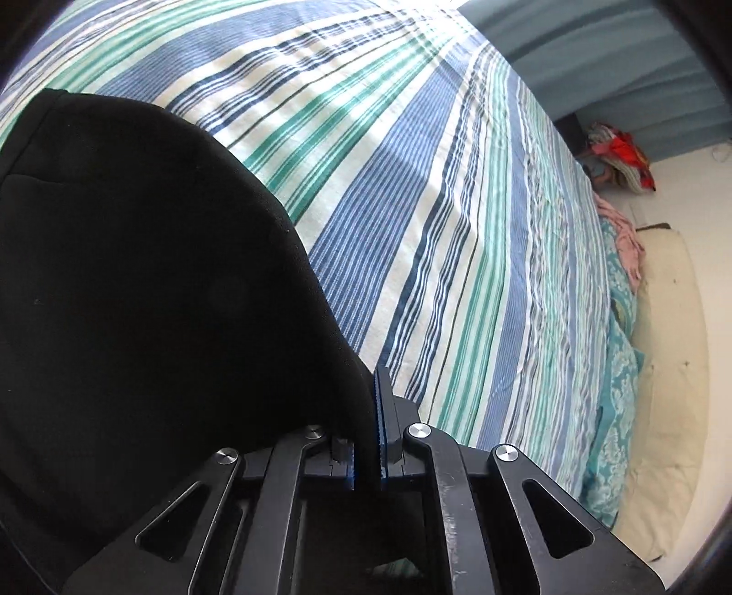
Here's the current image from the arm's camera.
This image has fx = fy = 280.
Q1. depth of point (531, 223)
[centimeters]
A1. Depth: 40.0 cm.

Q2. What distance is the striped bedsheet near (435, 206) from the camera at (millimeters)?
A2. Roughly 232 mm.

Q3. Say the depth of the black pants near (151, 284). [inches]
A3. It's 3.9 in away.

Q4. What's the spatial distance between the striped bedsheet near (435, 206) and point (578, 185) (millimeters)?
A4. roughly 1178 mm

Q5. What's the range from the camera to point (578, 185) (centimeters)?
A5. I'd say 88.6 cm.

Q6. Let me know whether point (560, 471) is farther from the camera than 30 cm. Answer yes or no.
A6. yes

